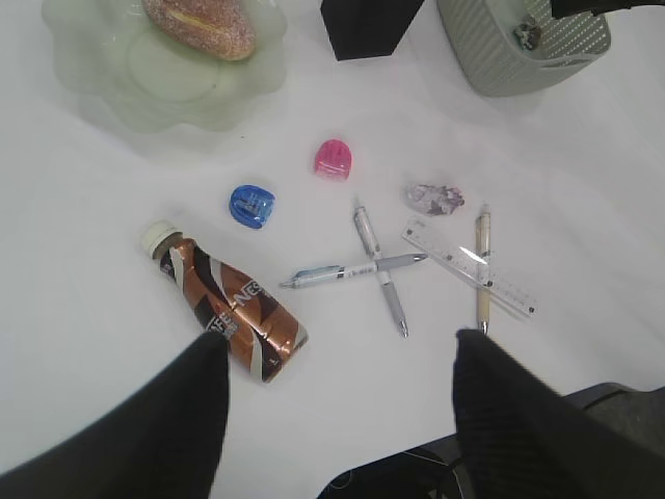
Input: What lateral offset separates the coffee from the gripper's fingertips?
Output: 8.9 cm left
